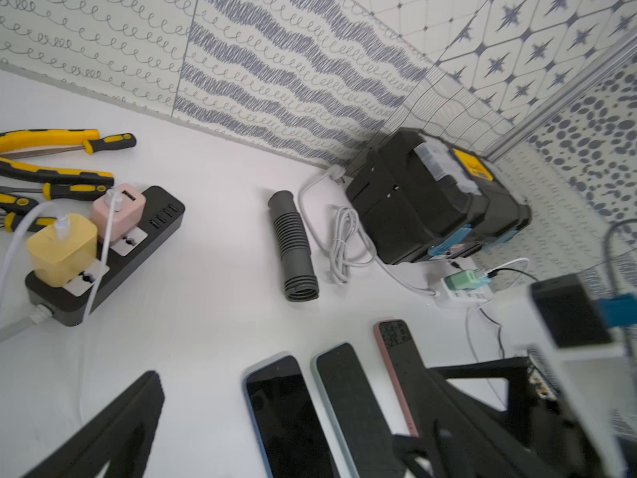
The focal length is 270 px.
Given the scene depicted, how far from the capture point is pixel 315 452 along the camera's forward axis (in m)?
0.271

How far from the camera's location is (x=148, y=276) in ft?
0.872

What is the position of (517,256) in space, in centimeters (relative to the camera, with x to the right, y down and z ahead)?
(48.9, 3.9, 72.7)

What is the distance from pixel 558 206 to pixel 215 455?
816 millimetres

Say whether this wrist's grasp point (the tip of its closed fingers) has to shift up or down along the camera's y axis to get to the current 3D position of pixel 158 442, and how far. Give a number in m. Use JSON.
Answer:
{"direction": "down", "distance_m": 0.106}

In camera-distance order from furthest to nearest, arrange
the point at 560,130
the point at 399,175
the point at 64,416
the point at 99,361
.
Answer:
the point at 560,130 → the point at 399,175 → the point at 99,361 → the point at 64,416

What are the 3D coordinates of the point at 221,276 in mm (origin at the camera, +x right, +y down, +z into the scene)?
(-119, 42, 315)

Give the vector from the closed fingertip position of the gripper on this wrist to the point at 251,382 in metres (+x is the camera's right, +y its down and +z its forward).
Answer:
(-0.058, 0.088, 0.174)

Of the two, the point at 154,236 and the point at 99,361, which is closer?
the point at 99,361

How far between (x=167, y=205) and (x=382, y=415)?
13.48 inches

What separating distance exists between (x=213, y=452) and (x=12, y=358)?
17.1 cm

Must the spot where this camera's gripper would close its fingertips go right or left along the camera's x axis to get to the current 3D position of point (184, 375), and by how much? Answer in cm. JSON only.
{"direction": "left", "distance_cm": 11.5}

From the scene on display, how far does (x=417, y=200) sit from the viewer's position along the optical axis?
17.77 inches

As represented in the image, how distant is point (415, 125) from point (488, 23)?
18.7cm

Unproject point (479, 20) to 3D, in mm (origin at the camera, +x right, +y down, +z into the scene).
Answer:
(264, -340, 468)

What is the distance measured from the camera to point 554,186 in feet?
2.250

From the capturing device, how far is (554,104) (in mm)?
687

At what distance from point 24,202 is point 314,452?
0.358 m

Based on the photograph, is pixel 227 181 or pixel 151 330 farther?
pixel 227 181

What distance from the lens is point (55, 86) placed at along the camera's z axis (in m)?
0.328

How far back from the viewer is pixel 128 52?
34.4cm

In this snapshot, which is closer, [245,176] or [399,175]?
[245,176]

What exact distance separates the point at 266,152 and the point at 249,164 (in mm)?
61

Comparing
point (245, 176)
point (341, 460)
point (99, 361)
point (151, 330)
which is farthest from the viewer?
point (245, 176)

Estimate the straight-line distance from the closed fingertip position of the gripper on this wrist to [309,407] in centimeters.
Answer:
22.8

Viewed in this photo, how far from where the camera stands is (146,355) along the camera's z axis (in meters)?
0.230

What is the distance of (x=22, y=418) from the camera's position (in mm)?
169
